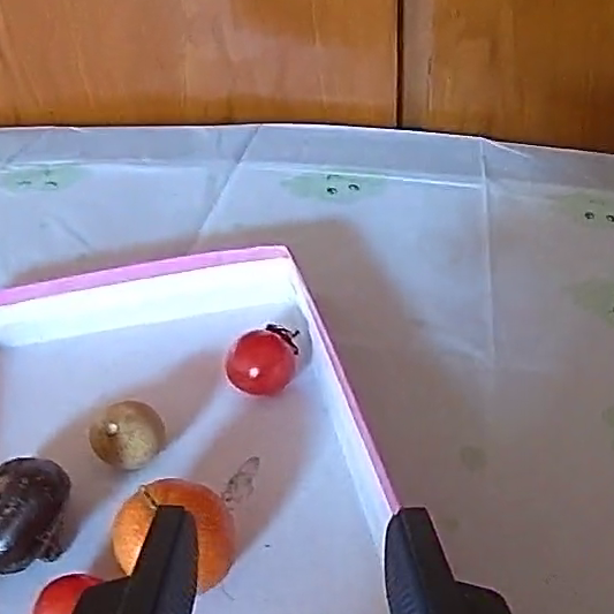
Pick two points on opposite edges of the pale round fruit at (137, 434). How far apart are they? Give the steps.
Real span ≈ 2.9 cm
Edges: (89, 434), (165, 434)
Span in the image = 165 - 89 = 76 px
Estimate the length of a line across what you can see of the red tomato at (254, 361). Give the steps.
Real span ≈ 2.9 cm
Edges: (226, 361), (296, 361)
Span in the image = 296 - 226 = 70 px
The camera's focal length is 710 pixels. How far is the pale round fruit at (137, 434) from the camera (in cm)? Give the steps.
Depth = focal length × real span / span in the image = 710 × 2.9 / 76 = 27.1 cm
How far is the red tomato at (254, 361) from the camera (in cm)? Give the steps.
Depth = focal length × real span / span in the image = 710 × 2.9 / 70 = 29.4 cm
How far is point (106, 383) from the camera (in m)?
0.308
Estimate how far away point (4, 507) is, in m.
0.216
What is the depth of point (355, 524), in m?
0.245
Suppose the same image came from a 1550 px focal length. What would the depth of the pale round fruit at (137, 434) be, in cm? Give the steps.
Depth = focal length × real span / span in the image = 1550 × 2.9 / 76 = 59.1 cm
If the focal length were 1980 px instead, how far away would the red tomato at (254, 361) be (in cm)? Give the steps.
Depth = focal length × real span / span in the image = 1980 × 2.9 / 70 = 82.0 cm
